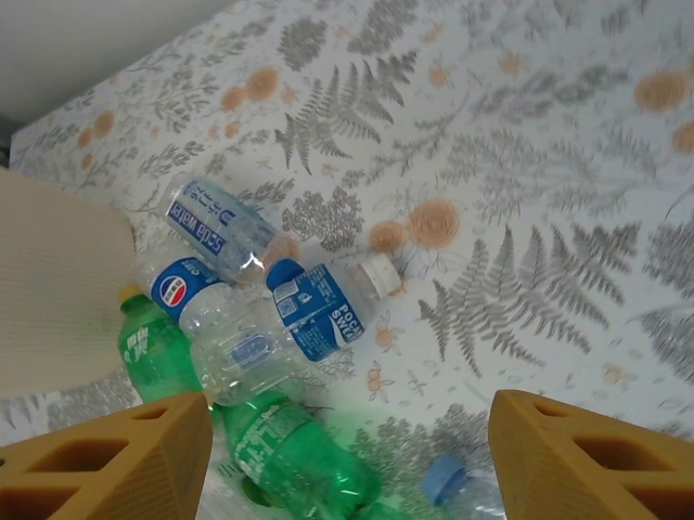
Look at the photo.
Give me the range from the camera to the green bottle at (287, 450). In meters, please. Roughly is fine.
approx. 0.30 metres
I'm trying to figure out if pixel (472, 289) or pixel (523, 493) is closer to the camera. Which?
pixel (523, 493)
What is the depth value of pixel (221, 124)? In meters, please. Roughly is fine.
approx. 0.47 metres
In this picture, how far from the camera is pixel (13, 163)? In meters, please. Roughly is fine.
approx. 0.66 metres
Give the 3D distance separating pixel (221, 124) and the green bottle at (287, 450). In meters, please. Roughly is fine.
approx. 0.35 metres
